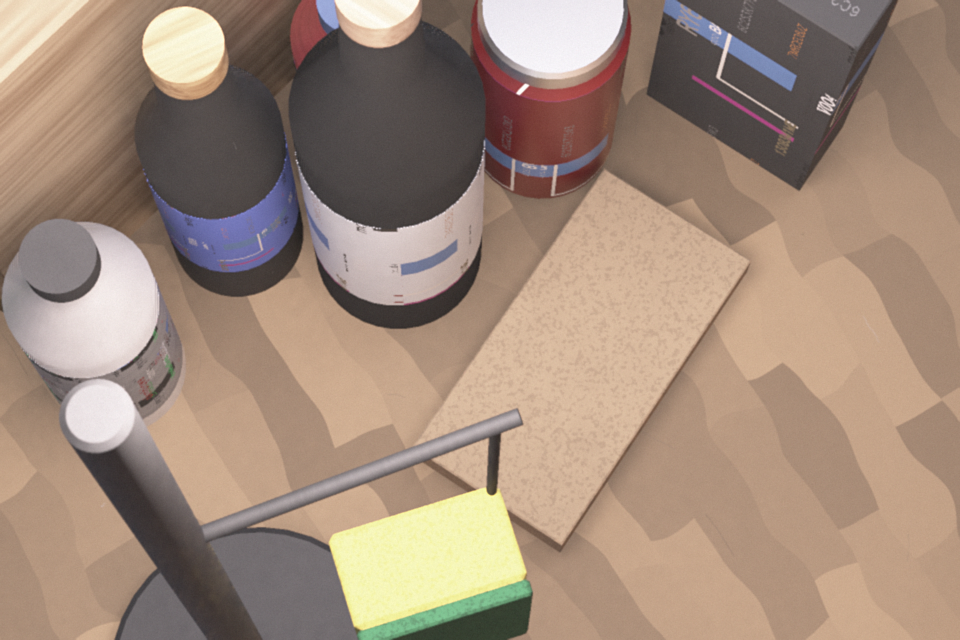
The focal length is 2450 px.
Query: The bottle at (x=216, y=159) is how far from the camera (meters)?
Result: Maybe 0.963 meters.
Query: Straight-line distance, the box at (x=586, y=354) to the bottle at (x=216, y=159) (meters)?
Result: It's about 0.212 meters.
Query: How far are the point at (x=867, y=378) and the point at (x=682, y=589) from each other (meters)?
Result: About 0.129 meters, straight-line.
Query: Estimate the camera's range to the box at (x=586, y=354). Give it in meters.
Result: Its depth is about 1.090 meters.
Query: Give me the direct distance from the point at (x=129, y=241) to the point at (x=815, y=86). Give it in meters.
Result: My estimate is 0.290 meters.
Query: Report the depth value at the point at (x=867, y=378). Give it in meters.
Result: The camera is 1.108 meters from the point at (x=867, y=378).
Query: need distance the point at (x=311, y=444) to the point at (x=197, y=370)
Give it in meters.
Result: The distance is about 0.062 meters.
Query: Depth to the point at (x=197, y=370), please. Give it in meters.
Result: Somewhere near 1.107 meters.
